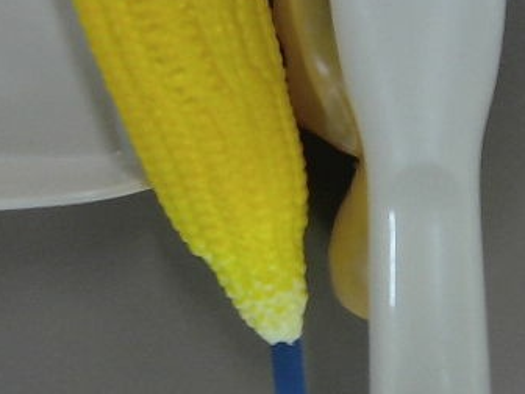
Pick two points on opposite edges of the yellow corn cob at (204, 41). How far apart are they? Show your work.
True size ~ 4.4 cm
Opposite edges: (104, 74), (270, 20)
Apparent size = sqrt((270 - 104)**2 + (74 - 20)**2) = 175 px
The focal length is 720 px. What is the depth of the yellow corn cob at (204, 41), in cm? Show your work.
Depth = focal length * true size / apparent size = 720 * 4.4 / 175 = 18.1 cm
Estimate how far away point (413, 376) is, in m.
0.13
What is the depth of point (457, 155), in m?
0.14
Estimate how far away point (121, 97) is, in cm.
18.3
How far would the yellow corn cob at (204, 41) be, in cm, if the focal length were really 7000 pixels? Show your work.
Depth = focal length * true size / apparent size = 7000 * 4.4 / 175 = 176.0 cm
